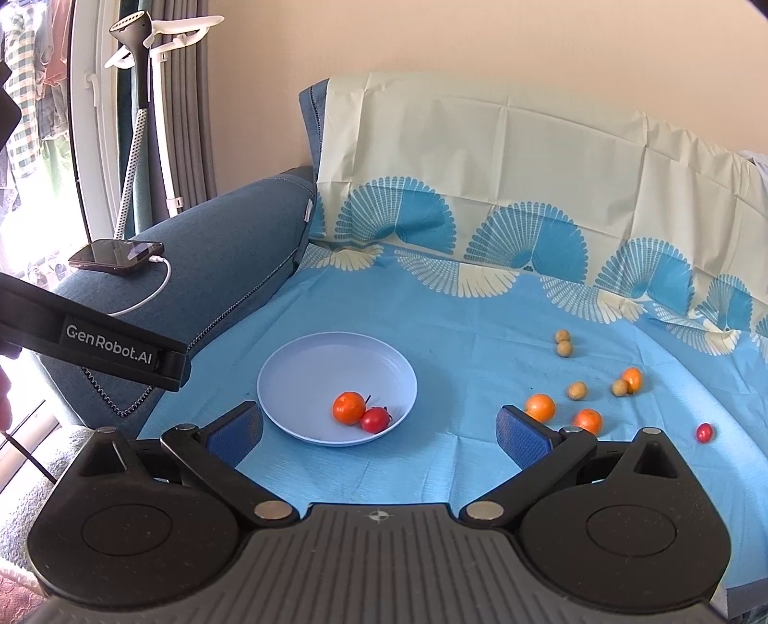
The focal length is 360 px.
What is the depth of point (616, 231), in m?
0.63
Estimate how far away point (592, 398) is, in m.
0.45
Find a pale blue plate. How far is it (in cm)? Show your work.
Location: (307, 364)
Opposite edges: (256, 389), (417, 389)
Size in pixels = 417 − 256 = 161 px
Real size ≈ 19.5 cm
Depth = focal length × real size ÷ size in pixels = 360 × 19.5 ÷ 161 = 43.6 cm
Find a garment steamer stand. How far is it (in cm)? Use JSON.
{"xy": [143, 63], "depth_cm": 53.4}
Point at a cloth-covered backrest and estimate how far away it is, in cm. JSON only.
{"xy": [504, 159], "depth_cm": 64.4}
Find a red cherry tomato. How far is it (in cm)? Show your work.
Location: (375, 419)
Opposite edges: (361, 427), (388, 413)
Size in pixels = √((388 − 361)² + (427 − 413)²) = 30 px
Real size ≈ 3.4 cm
Depth = focal length × real size ÷ size in pixels = 360 × 3.4 ÷ 30 = 40.8 cm
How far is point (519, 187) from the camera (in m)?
0.66
